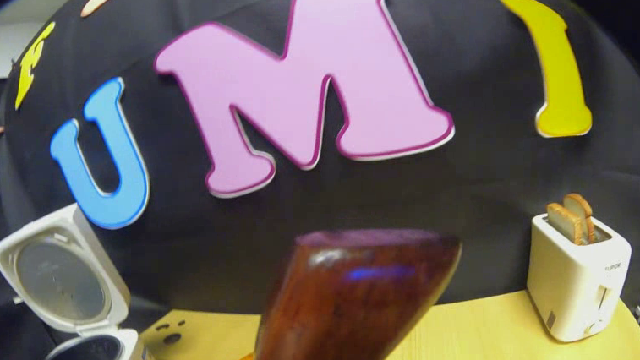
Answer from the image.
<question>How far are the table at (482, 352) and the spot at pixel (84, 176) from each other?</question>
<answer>It comes to 82.2 centimetres.</answer>
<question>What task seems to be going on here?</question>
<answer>Unclear, perhaps moving a brown wooden object</answer>
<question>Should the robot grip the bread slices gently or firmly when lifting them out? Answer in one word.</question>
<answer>Gently</answer>
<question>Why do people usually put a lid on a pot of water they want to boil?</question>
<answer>To trap heat so it boils faster</answer>
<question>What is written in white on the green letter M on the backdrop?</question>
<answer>The M is pink, with no writing visible on it.</answer>
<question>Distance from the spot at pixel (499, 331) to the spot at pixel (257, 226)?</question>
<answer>Around 46.0 centimetres.</answer>
